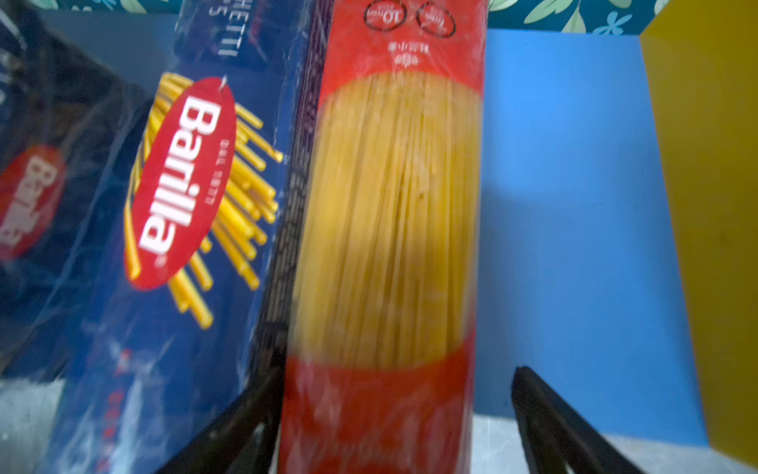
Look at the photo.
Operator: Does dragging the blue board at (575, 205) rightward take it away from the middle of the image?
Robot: yes
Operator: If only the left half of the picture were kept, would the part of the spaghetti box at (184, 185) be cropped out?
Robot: no
